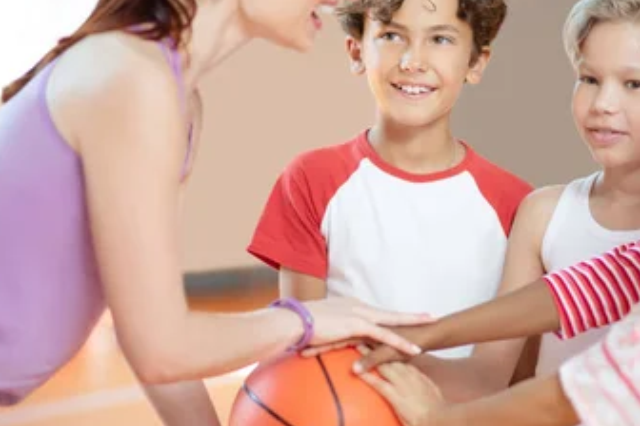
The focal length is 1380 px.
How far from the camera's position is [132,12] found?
206cm

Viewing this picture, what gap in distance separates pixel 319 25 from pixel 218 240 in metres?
4.97

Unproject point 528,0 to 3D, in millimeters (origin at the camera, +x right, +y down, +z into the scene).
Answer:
(1191, -1215, 7837)

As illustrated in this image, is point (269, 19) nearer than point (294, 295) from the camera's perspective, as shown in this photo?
Yes

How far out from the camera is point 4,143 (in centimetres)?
198

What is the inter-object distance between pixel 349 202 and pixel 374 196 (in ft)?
0.17

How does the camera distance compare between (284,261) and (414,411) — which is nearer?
(414,411)

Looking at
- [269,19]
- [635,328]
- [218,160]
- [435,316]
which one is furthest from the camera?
[218,160]

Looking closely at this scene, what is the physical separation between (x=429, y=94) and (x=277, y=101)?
4.48 metres

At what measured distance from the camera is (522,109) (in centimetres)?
794

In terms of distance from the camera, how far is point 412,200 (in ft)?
8.97

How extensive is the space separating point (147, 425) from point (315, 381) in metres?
3.18

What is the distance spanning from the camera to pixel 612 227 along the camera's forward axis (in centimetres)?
256

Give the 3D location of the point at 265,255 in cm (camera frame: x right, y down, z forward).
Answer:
(-11, 8, 271)

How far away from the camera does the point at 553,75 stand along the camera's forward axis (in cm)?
797

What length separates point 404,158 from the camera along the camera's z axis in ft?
9.15

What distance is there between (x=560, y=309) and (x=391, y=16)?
0.75 metres

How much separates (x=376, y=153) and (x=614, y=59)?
54 centimetres

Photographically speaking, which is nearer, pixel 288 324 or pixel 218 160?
pixel 288 324

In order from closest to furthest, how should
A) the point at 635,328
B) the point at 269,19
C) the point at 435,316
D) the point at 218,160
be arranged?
the point at 635,328 < the point at 269,19 < the point at 435,316 < the point at 218,160

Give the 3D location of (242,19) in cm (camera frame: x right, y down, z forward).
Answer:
(-12, -30, 218)

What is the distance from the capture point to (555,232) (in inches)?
102

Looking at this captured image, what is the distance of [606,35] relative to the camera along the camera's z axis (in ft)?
8.36
